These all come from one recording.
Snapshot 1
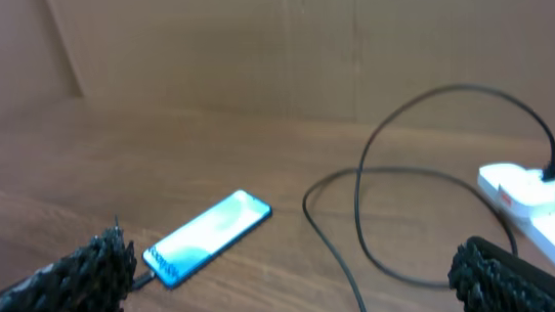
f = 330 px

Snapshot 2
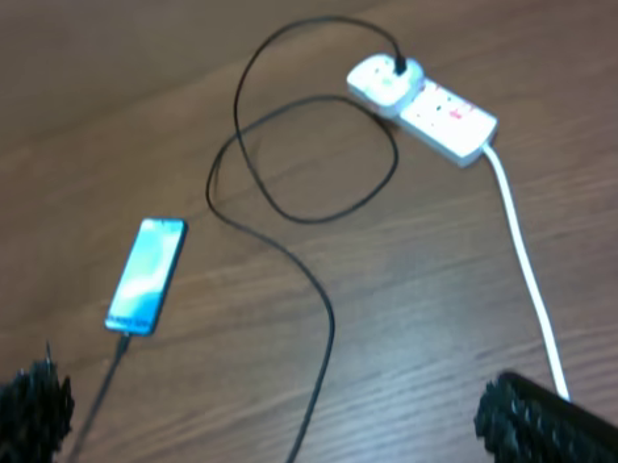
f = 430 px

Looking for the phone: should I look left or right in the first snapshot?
left
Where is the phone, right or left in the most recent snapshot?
left
